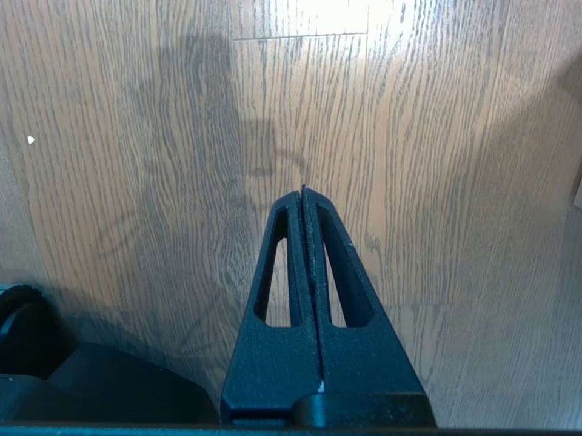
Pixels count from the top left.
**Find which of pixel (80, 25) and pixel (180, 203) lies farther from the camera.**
pixel (180, 203)

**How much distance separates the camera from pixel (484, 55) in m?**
0.384

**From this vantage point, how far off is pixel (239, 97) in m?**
0.388

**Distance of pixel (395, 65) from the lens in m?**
0.384

